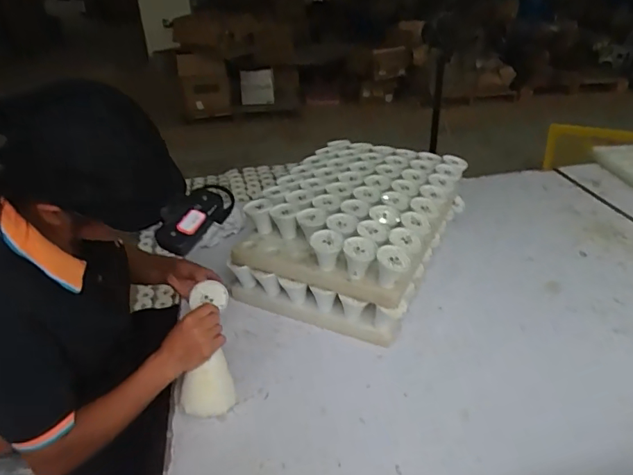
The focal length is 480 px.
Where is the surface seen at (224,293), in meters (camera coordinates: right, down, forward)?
(-0.162, 0.099, 0.850)

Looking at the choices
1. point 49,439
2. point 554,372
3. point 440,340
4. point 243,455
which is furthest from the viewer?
point 440,340

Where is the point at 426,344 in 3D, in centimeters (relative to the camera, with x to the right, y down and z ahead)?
(21.9, 21.4, 96.0)

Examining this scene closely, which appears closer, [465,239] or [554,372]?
[554,372]

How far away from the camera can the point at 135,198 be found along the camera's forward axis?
0.617 m

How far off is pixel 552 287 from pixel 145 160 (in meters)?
0.942

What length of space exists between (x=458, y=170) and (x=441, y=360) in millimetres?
524

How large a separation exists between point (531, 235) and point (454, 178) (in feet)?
1.027

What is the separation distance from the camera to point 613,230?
4.230ft

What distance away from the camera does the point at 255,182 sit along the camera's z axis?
90.42 inches

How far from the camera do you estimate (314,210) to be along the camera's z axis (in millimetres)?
1018

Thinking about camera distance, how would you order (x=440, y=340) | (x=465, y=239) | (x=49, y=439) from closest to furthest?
(x=49, y=439)
(x=440, y=340)
(x=465, y=239)

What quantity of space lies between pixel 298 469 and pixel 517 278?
0.705 metres

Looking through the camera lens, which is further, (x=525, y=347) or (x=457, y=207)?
(x=457, y=207)

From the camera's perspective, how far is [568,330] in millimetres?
955

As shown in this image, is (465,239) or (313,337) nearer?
(313,337)

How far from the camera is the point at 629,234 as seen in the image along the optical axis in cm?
127.1

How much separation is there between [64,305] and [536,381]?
2.589 ft

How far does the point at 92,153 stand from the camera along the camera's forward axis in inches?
22.78

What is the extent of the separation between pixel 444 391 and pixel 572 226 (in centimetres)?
71.4

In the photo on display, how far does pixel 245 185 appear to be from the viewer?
2.296 metres

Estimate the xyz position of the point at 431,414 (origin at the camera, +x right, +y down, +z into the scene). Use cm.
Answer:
(19.2, 29.6, 80.3)

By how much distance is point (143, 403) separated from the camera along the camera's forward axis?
74.9cm
